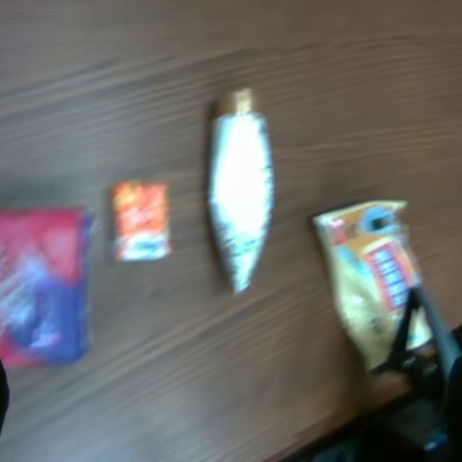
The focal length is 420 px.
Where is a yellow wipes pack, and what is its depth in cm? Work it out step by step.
Location: (372, 265)
Endpoints: (335, 293), (417, 272)
Size in the image = √((417 − 335)² + (293 − 272)²) = 85 px
Real size ≈ 11.0 cm
Distance = focal length × real size / size in the image = 420 × 11.0 / 85 = 54.4 cm
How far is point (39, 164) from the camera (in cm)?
39.8
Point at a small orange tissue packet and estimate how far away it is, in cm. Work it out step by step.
Location: (137, 198)
Endpoints: (139, 182), (143, 260)
Size in the image = √((143 − 139)² + (260 − 182)²) = 78 px
Real size ≈ 7.7 cm
Distance = focal length × real size / size in the image = 420 × 7.7 / 78 = 41.5 cm
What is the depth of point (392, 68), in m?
0.58
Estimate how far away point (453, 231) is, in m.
0.63
